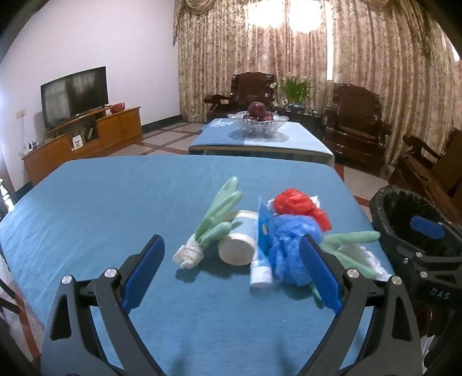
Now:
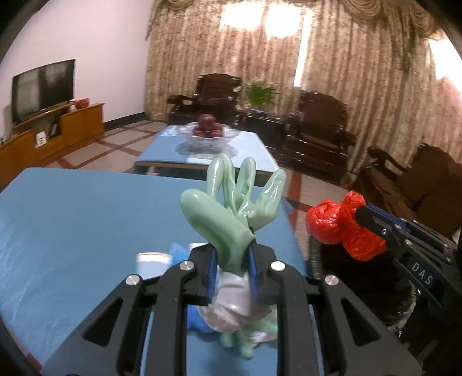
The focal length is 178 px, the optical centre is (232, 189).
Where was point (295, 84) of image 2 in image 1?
[327, 77]
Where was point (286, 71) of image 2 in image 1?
[317, 66]
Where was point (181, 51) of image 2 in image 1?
[211, 53]
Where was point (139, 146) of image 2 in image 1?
[180, 145]
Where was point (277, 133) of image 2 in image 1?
[316, 127]
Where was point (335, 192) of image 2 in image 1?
[375, 183]
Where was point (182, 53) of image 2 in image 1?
[213, 54]
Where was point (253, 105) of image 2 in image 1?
[289, 101]
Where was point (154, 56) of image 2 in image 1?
[184, 60]
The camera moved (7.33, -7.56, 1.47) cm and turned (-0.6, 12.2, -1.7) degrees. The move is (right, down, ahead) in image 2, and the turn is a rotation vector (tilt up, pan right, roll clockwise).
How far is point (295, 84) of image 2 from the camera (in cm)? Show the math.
Match in image 1: (327, 77)
Lens distortion: too large to triangulate
Estimated depth ≈ 215.2 cm
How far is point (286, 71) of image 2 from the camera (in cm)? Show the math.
Match in image 1: (317, 66)
Lens distortion: too large to triangulate
Estimated depth ≈ 210.3 cm
